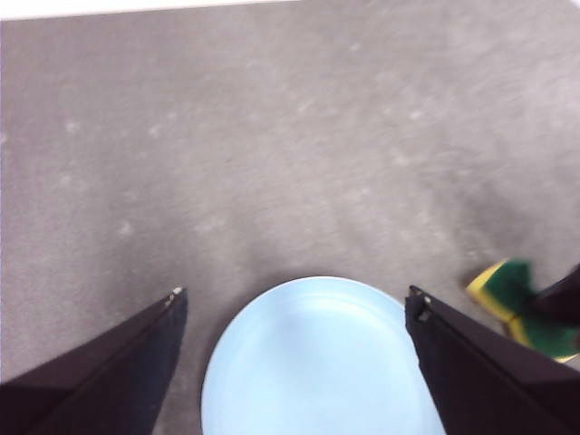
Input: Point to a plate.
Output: (318, 362)
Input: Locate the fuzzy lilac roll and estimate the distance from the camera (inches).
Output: can't see any fuzzy lilac roll
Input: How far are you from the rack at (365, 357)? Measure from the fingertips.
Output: not in the image
